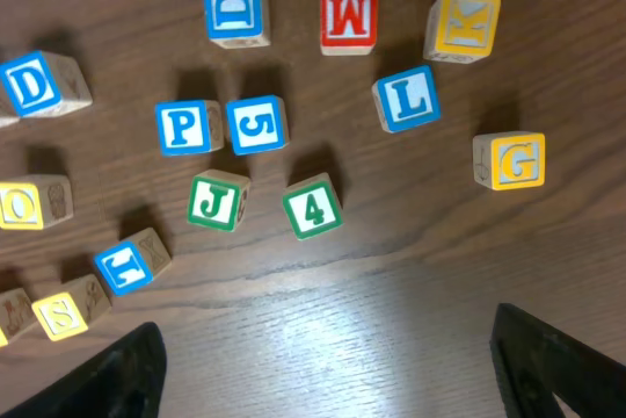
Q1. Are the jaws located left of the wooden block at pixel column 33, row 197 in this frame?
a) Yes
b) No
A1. b

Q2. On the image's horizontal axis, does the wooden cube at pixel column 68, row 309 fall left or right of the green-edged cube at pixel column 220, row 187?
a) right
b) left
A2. b

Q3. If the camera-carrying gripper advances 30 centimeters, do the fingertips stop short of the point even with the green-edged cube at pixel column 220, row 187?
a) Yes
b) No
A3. b

